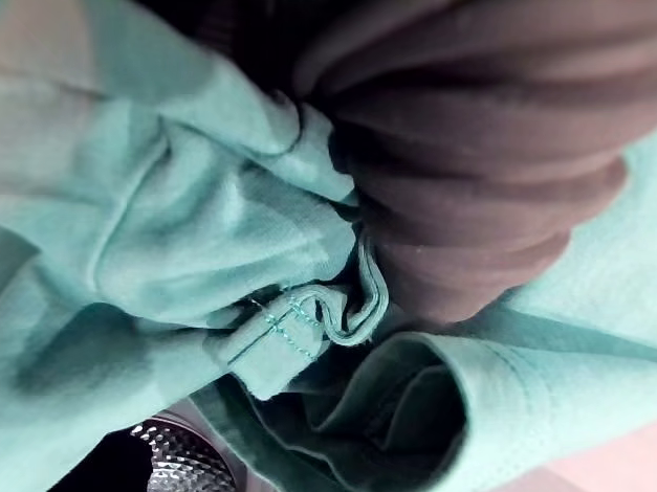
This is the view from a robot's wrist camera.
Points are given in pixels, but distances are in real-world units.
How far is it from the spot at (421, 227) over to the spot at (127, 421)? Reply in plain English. Roughly 3.3 inches.
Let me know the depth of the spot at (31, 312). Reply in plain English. I'd say 2.7 inches.
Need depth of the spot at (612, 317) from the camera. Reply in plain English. About 3.9 inches.
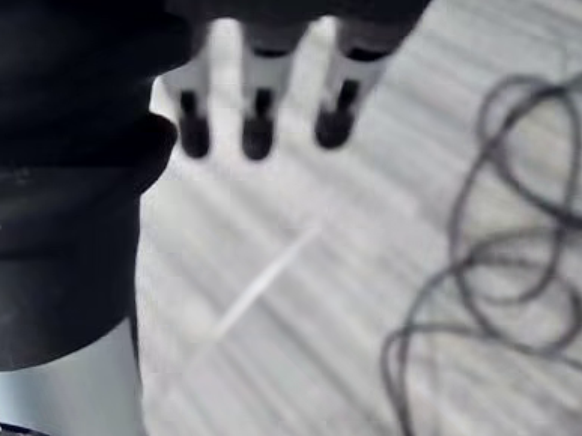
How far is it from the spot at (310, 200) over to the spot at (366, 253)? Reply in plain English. Roughly 3.6 inches.
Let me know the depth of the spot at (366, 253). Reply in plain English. I'd say 18.9 inches.
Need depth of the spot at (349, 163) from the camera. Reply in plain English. About 20.3 inches.
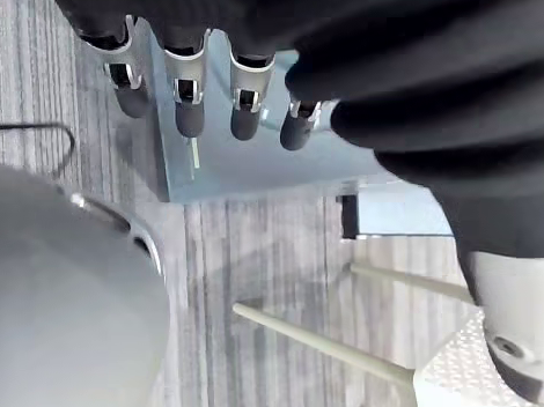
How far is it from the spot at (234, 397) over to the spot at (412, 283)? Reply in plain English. Roughly 21.5 inches.
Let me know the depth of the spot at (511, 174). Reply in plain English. I'd say 2.9 inches.
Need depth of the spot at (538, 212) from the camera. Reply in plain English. About 3.7 inches.
